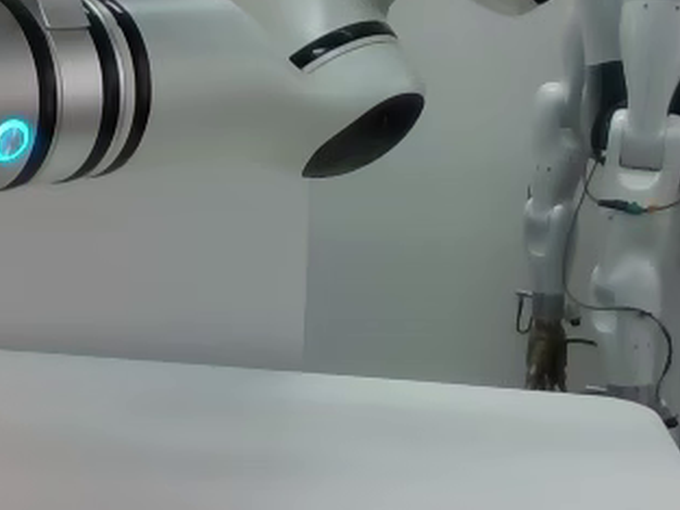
Which is closer to where the photo was taken from, pixel [605, 500] or pixel [237, 176]?
A. pixel [605, 500]
B. pixel [237, 176]
A
Is pixel [674, 70] nearer to the point the photo was taken from than pixel [276, 257]?
A. Yes
B. No
B
Find the depth of pixel [300, 222].
A. 45.2 cm
B. 228.6 cm
C. 133.2 cm
D. 77.6 cm
D
how far away is pixel [420, 391] from the camera in this shot
A. 109.6 cm
B. 74.8 cm
C. 51.0 cm
B
I want to know how far pixel [5, 268] is from the camera.
A. 135.8 cm
B. 78.0 cm
C. 44.8 cm
B
Find the distance between pixel [5, 268] and pixel [605, 500].
A. 37.4 cm
B. 262.3 cm
C. 137.0 cm
D. 71.6 cm
A
